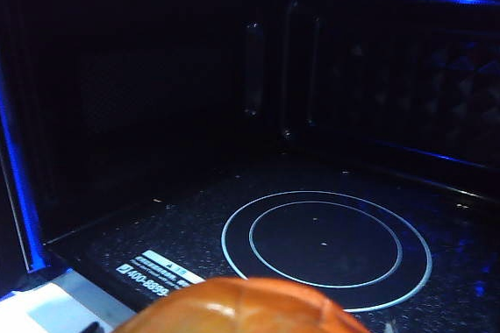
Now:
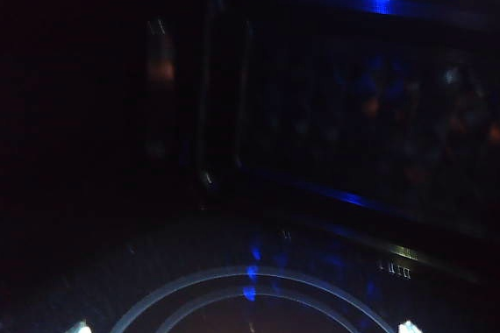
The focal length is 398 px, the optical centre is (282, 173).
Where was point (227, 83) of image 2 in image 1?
[300, 60]
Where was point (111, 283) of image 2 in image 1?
[228, 192]
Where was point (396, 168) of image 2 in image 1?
[433, 122]
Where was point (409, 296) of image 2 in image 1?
[433, 211]
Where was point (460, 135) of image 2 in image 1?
[483, 93]
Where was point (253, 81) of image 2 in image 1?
[320, 57]
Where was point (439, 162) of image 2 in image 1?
[467, 115]
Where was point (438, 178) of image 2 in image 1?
[466, 128]
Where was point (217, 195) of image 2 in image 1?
[293, 147]
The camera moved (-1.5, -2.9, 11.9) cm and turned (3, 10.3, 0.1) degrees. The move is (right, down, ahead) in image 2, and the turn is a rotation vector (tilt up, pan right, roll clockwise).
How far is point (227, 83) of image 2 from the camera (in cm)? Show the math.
Same point in image 1: (300, 60)
Lens distortion: small
Without the rotation = (300, 60) rotated by (-3, -10.3, -0.1) degrees = (228, 81)
Shift in y = 81 - 83 = -2 px, too small to triangulate
Depth ≈ 38.7 cm
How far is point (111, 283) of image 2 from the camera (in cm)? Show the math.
Same point in image 1: (228, 192)
Lens distortion: small
Without the rotation = (228, 192) rotated by (-3, -10.3, -0.1) degrees = (152, 214)
Shift in y = 214 - 283 = -69 px
Pixels from centre = 214 - 173 = 41 px
Depth = (focal length * move down - pixels from centre * move ahead) / shift = (398 * (-2.9) - 41 * 11.9) / (-69) = (-1154.2 - 487.9) / (-69) = -1642.1 / (-69) = 23.8 cm
